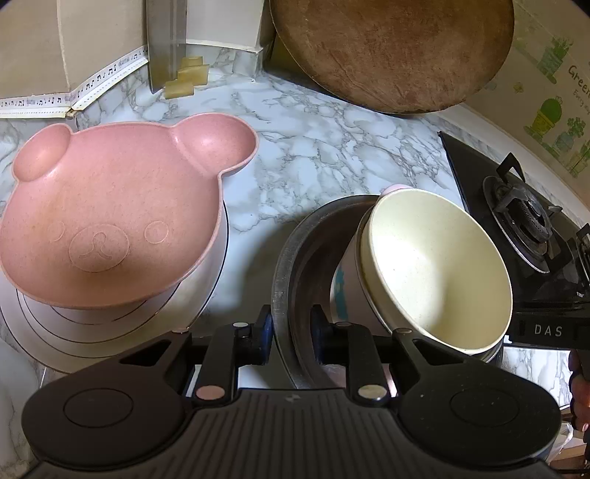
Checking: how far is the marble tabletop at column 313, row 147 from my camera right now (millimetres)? 323 millimetres.
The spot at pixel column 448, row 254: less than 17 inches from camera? Yes.
